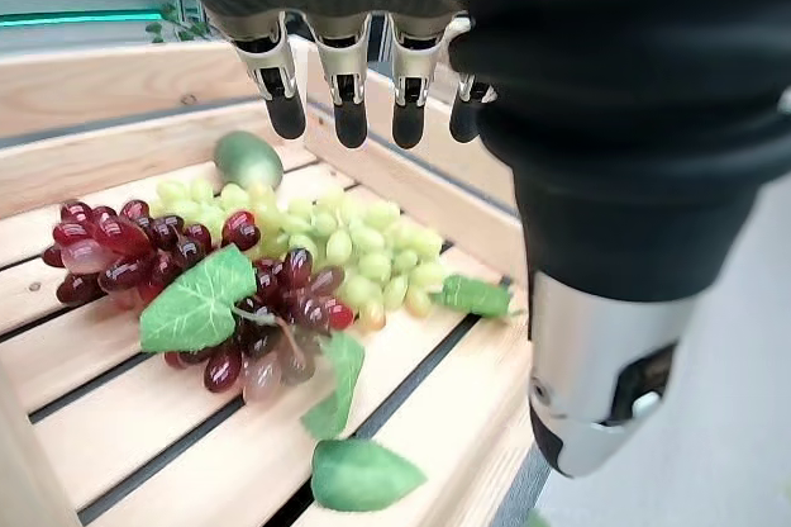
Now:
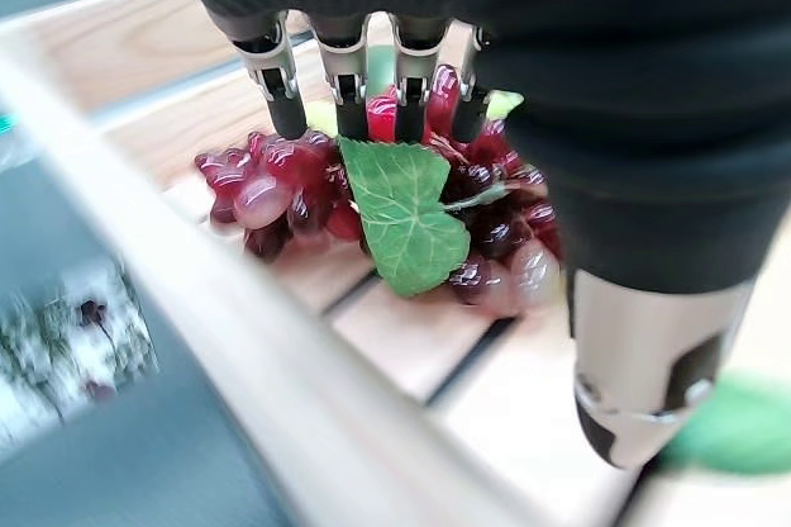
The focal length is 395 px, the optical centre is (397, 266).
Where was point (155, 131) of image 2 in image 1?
[17, 172]
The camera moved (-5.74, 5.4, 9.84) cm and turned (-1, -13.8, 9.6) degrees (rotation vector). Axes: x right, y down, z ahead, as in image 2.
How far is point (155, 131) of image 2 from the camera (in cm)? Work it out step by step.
Match in image 1: (17, 172)
Lens distortion: small
Without the rotation = (17, 172) rotated by (1, 13.8, -9.6) degrees = (159, 228)
Parallax in y = 228 − 131 = 97 px
Pixels from centre = 228 − 266 = -38 px
Depth = (focal length × move down − pixels from centre × move ahead) / parallax = (395 × 5.4 − (-38) × 9.84) / 97 = (2133 − (-373.92)) / 97 = 2506.92 / 97 = 25.8 cm
